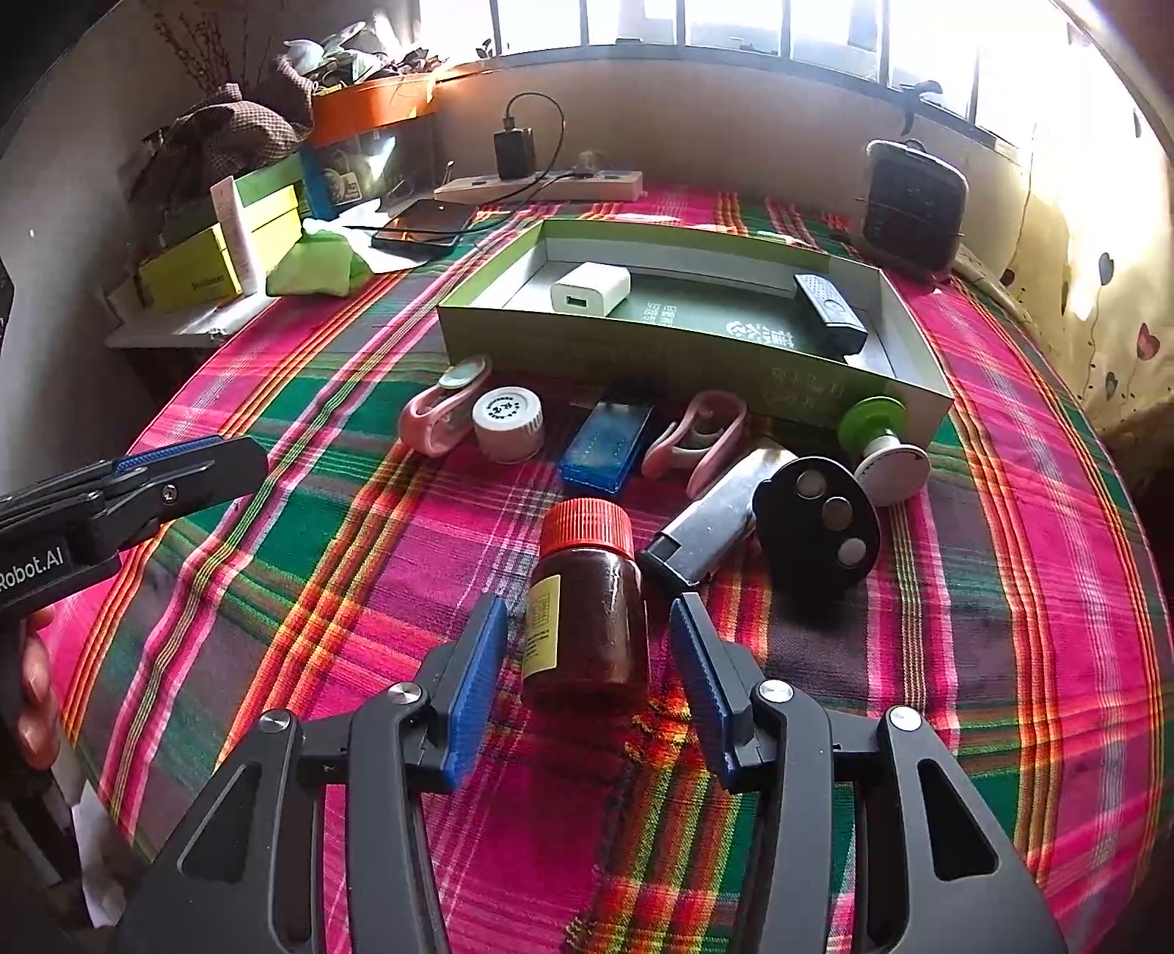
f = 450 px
Query: Imagine the robot picked up the green box located at (514,335) and placed it at the brown bottle located at (585,610). Would it have moved the object closer to the camera or farther from the camera? Format: JSON
Result: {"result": "closer"}
Query: To place the green box located at (514,335) at the black remote located at (830,310), which direction across the image would it travel, left or right? Format: JSON
Result: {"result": "right"}
Query: Pretend the robot grabs the black remote located at (830,310) and brings it to the brown bottle located at (585,610). Does the gripper carry it left or right in the frame? Format: JSON
Result: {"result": "left"}
Query: left or right: which way does the white charger located at (591,288) go to reach the black remote located at (830,310)? Format: JSON
Result: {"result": "right"}
Query: Given the brown bottle located at (585,610), is the green box located at (514,335) down or up from it in the picture? Format: JSON
Result: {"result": "up"}
Query: Is the measured width of the brown bottle located at (585,610) below 14 millimetres? Format: JSON
Result: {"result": false}
Query: To land on the white charger located at (591,288), should the brown bottle located at (585,610) move up or down on screen? Format: JSON
Result: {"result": "up"}
Query: To end up at the white charger located at (591,288), does the brown bottle located at (585,610) have to move farther from the camera or closer to it? Format: JSON
Result: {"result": "farther"}
